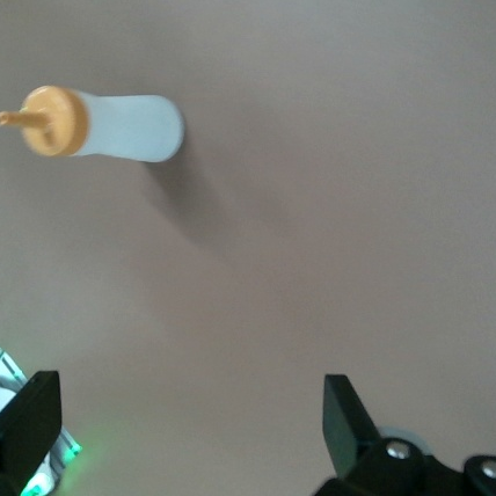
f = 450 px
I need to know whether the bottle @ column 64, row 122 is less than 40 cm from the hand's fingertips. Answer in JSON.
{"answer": true}
